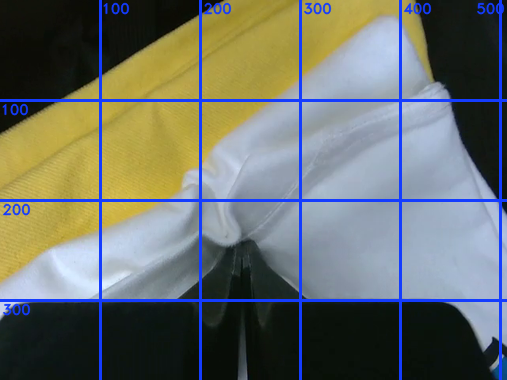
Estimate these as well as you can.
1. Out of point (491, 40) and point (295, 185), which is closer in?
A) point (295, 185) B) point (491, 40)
A
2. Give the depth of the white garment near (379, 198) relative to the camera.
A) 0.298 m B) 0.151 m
B
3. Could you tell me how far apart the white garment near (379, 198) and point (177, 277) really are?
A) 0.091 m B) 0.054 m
A
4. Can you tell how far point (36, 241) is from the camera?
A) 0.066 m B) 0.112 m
B
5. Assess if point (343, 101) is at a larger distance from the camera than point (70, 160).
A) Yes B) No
A
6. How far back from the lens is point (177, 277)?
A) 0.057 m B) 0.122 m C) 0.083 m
B
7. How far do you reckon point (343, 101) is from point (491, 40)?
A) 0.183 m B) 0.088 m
B
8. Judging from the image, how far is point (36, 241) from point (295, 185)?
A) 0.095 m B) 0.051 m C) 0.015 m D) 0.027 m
A
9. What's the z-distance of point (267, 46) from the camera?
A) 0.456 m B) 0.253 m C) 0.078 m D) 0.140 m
D
